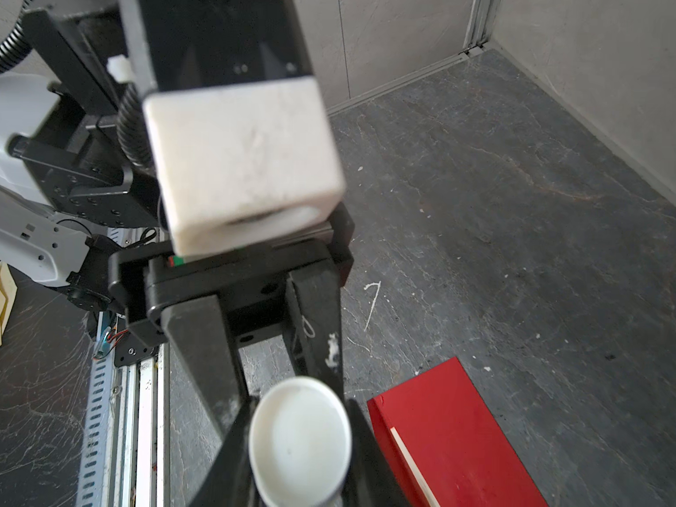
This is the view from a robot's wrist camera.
1. In this photo, with respect to the thin tan strip located at [410, 463], does the white glue-stick tube located at [299, 440] appear left or right?
A) right
B) left
B
2. which vertical way in the frame should the gripper move to stay clear of the thin tan strip located at [410, 463]?
A) down
B) up
B
3. Select farther or closer: relative to the camera, which way must the white glue-stick tube located at [299, 440] move to reach the thin tan strip located at [410, 463]?
A) farther
B) closer
A
